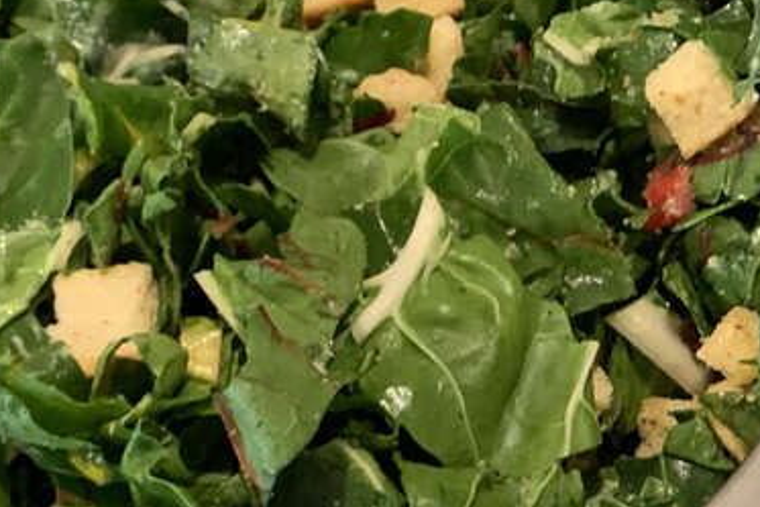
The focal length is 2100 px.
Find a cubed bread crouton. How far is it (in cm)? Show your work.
Position in the image: (695, 98)
Opposite edges: (671, 53), (716, 139)
Size in pixels = sqrt((716 - 671)^2 + (139 - 53)^2) = 97 px
Physical size ≈ 2.0 cm
Distance = focal length * physical size / size in pixels = 2100 * 2.0 / 97 = 43.3 cm
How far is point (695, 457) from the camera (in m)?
0.431
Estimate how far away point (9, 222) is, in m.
0.469
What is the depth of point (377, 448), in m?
0.442
